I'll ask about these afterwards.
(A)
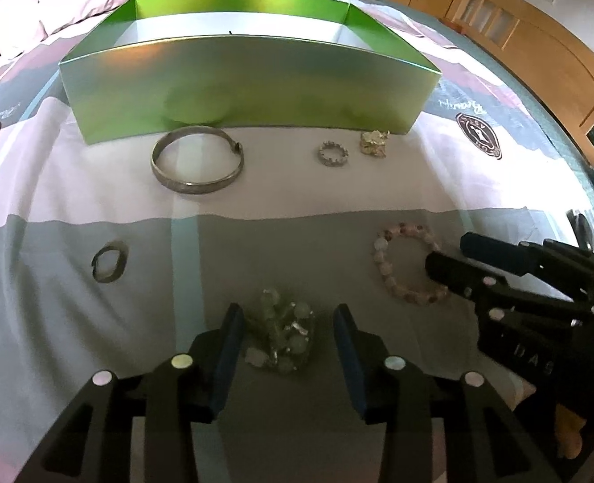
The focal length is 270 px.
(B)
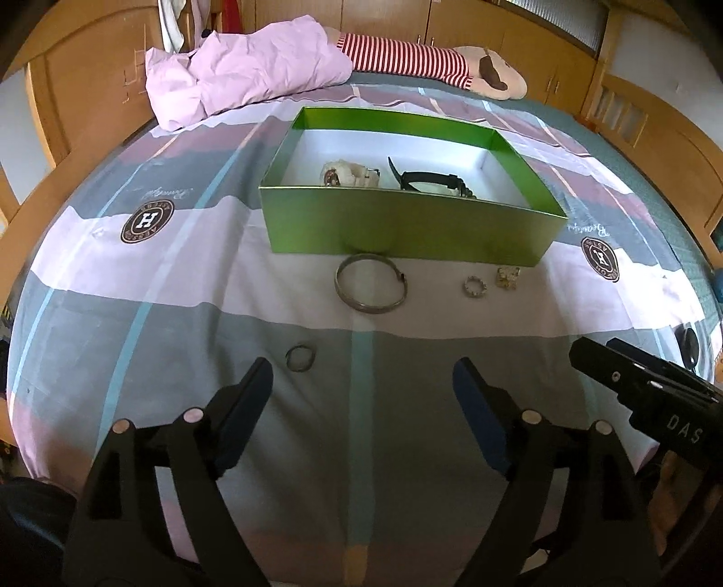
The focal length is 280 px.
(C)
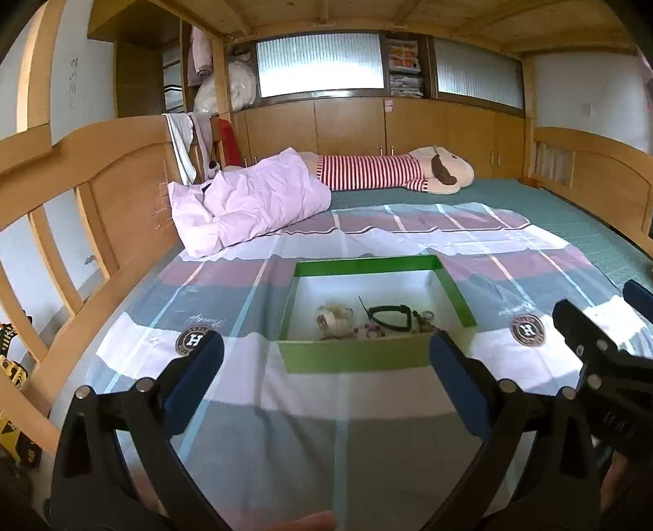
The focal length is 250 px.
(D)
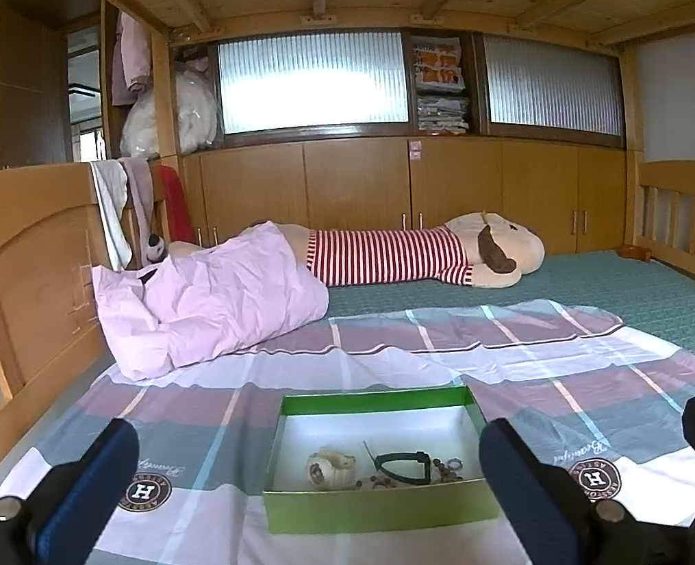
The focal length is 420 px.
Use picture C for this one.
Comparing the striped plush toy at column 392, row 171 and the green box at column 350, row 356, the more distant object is the striped plush toy.
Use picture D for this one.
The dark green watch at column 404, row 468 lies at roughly 52.0 cm from the camera.
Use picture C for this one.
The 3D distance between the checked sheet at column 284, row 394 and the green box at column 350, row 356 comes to 10.7 cm.
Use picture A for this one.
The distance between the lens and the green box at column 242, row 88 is 15.5 cm.
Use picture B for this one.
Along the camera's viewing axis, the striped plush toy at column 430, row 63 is 78.1 cm out.
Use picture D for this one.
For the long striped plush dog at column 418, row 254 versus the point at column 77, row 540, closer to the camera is the point at column 77, row 540.
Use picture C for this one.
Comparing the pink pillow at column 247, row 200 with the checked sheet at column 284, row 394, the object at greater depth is the pink pillow.
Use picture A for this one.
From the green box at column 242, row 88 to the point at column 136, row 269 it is 12.6 cm.
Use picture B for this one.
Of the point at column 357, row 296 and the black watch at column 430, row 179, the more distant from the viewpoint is the black watch at column 430, row 179.
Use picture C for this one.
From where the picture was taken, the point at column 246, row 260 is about 65.2 cm away.
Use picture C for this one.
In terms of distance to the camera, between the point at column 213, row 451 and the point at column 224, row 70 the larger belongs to the point at column 224, row 70.
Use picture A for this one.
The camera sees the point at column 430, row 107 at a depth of 27.8 cm.
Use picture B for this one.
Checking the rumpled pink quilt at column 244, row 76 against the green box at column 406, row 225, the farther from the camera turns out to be the rumpled pink quilt.
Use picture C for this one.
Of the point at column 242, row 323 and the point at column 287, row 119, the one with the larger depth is the point at column 287, row 119.
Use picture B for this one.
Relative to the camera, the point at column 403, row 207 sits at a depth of 20.5 cm.
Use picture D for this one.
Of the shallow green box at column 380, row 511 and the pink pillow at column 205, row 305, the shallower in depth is the shallow green box.
